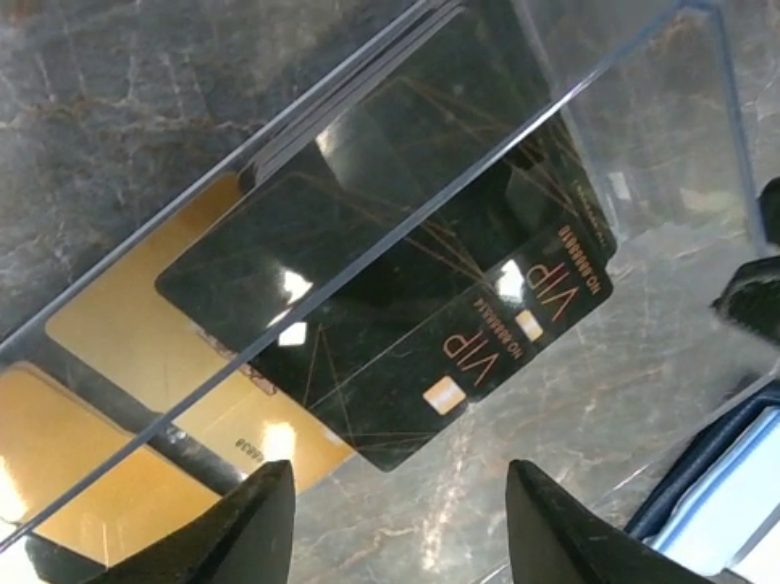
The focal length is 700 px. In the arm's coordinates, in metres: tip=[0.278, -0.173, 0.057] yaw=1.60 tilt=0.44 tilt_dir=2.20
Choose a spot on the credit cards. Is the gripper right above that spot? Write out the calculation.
Credit cards: at (390, 275)
Where the gripper would land: (348, 386)
Gap right in the picture ≈ 0.012 m
Gap up in the picture ≈ 0.029 m
Picture right, in the arm's axes = (cos(yaw), sin(yaw)) = (cos(1.60), sin(1.60)) = (-0.029, 1.000)
Picture up, in the arm's axes = (-sin(yaw), cos(yaw)) = (-1.000, -0.029)
Move = gap right × picture right + gap up × picture up = 0.012 × (-0.029, 1.000) + 0.029 × (-1.000, -0.029) = (-0.029, 0.011) m
Target = tip + move = (0.278, -0.173) + (-0.029, 0.011) = (0.249, -0.162) m
Length of the move = √((-0.029)² + 0.011²) = 0.031 m
Lined up (within 0.02 m)? 0.031 ≥ 0.02, so no
